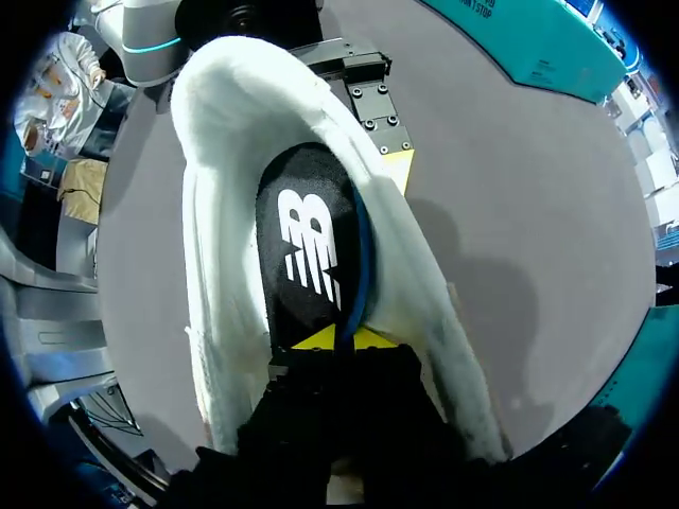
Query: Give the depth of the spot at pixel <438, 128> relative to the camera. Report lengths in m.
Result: 0.153 m
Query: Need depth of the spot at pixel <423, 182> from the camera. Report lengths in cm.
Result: 14.7 cm
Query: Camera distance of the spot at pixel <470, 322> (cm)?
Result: 12.9 cm
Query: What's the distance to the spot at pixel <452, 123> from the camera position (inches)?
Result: 6.0 in
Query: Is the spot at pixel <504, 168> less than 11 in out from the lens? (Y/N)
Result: Y
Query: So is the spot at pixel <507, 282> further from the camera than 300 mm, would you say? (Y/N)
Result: N
